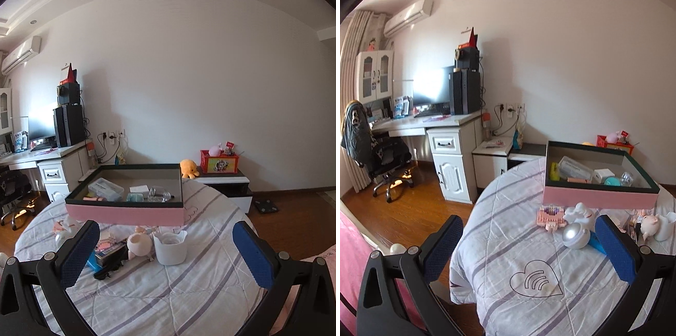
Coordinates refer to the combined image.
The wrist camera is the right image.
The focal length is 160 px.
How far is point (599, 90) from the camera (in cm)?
125.8
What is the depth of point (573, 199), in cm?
31.2
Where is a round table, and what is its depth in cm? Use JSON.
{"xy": [505, 258], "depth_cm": 20.7}
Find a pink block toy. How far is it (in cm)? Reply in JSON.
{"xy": [549, 217], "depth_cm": 26.3}
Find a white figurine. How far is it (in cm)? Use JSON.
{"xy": [579, 211], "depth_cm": 23.3}
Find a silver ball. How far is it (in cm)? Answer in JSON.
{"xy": [573, 233], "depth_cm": 21.4}
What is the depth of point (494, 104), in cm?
142.6
